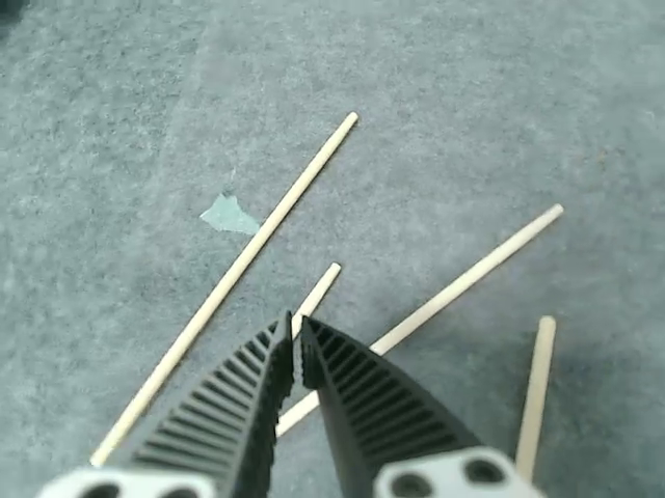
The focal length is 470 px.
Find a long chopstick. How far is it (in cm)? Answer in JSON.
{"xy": [240, 270], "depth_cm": 20.9}
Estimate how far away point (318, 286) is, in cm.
20.1
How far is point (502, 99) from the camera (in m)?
0.22
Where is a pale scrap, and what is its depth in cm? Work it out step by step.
Position in the image: (230, 217)
Edge pixels: (221, 231), (242, 208)
Size in pixels = √((242 - 221)² + (231 - 208)²) = 31 px
True size ≈ 1.5 cm
Depth = focal length · true size / size in pixels = 470 · 1.5 / 31 = 22.7 cm
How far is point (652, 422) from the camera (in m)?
0.17
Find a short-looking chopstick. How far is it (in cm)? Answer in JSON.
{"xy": [320, 285], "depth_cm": 20.1}
